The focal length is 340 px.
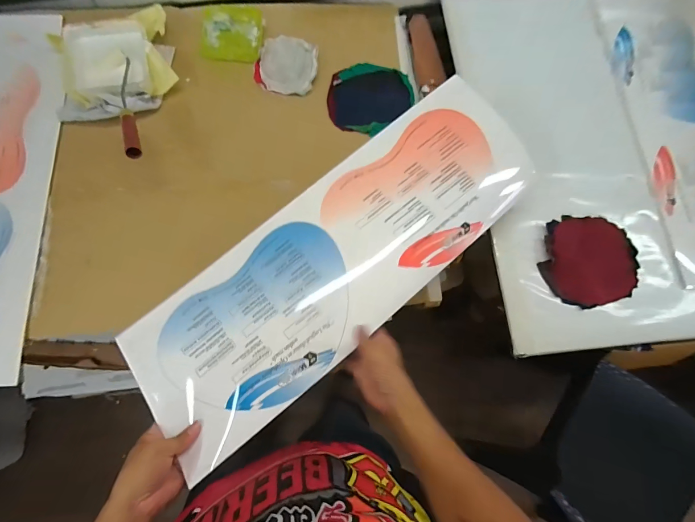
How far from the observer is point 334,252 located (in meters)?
0.508

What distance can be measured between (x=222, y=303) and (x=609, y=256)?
0.713 m

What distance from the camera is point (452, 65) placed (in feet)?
2.588

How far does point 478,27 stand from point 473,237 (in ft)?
1.923

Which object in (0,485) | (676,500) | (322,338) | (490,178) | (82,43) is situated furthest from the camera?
(0,485)

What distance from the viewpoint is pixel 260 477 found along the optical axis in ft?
1.112

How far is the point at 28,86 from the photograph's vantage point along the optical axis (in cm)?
70.3

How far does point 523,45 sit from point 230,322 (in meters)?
0.884

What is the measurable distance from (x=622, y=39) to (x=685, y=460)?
105.6cm

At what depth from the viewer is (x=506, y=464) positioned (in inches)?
45.09

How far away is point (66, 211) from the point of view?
25.48 inches

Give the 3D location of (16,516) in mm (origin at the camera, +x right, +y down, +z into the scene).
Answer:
(-1135, 873, 1147)

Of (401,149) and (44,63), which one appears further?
(44,63)

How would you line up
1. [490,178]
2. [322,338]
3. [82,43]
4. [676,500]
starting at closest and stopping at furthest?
1. [322,338]
2. [490,178]
3. [82,43]
4. [676,500]

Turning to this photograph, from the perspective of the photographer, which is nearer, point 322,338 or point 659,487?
point 322,338

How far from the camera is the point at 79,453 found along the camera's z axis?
1.241 m

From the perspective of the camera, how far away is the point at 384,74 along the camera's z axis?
756 millimetres

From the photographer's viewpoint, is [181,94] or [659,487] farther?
[659,487]

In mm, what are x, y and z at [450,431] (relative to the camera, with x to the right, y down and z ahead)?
(400, 662, 1304)

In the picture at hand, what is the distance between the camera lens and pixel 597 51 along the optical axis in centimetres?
76.5

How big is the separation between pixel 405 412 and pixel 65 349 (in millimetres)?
1088

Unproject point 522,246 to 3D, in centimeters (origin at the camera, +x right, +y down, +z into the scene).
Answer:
(33.6, -2.7, 64.3)

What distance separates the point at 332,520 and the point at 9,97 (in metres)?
0.979
